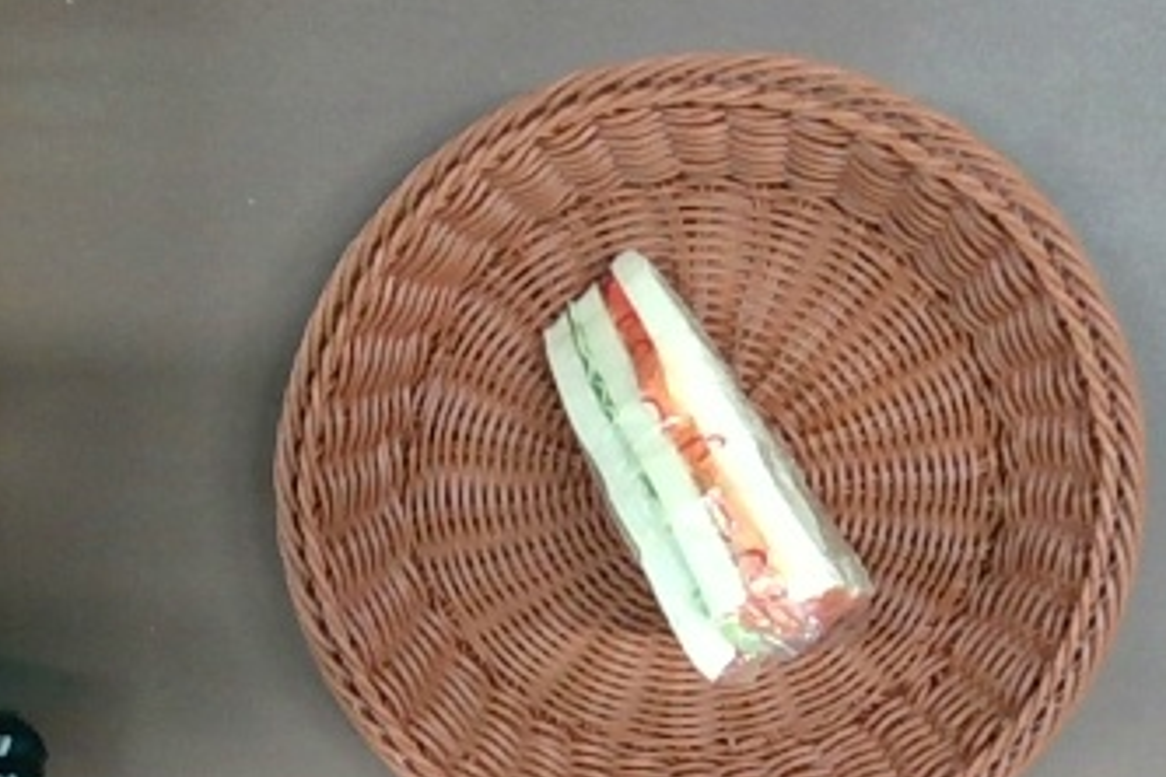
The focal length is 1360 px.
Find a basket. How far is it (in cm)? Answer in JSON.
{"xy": [453, 649], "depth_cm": 52.3}
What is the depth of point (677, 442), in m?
0.42
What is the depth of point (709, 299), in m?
0.48
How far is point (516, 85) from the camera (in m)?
0.49
